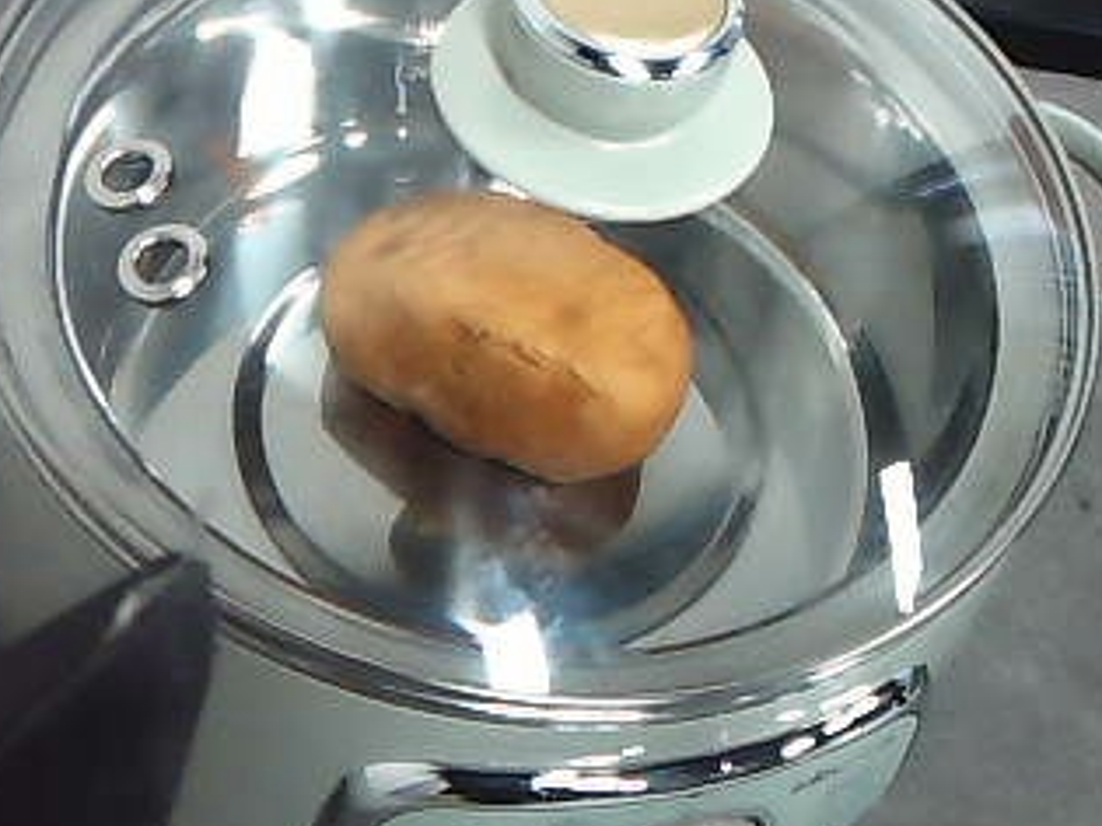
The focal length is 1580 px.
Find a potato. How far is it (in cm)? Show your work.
Location: (488, 313)
Edges: (329, 260), (685, 397)
Apparent size = √((685 - 329)² + (397 - 260)²) = 381 px
True size ≈ 9.3 cm
Distance from the camera = focal length × true size / apparent size = 1580 × 9.3 / 381 = 38.6 cm
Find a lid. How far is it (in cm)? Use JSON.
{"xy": [215, 85], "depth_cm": 37.1}
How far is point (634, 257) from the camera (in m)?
0.432
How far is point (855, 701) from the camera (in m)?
0.304
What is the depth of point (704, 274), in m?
0.464
